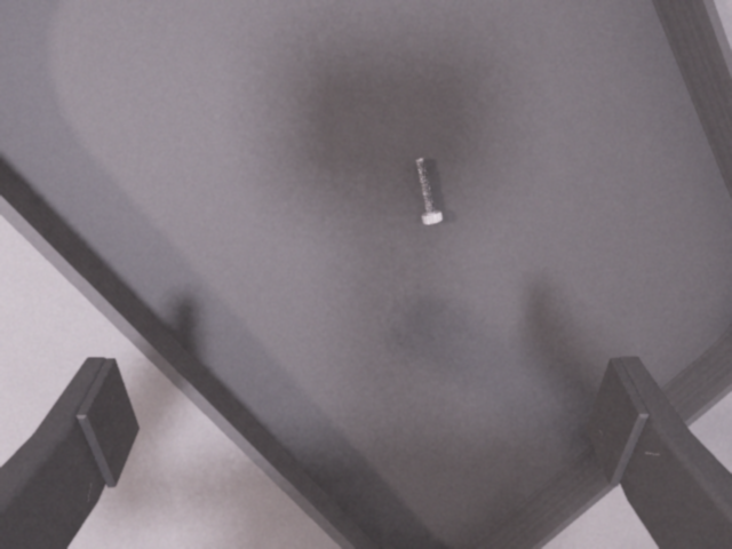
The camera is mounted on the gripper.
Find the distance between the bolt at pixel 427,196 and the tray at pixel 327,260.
The distance is about 43mm.
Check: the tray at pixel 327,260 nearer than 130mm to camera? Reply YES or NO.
NO.
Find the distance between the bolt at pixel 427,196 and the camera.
Roughly 202mm.
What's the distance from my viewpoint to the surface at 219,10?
Approximately 173mm.
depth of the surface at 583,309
240mm.
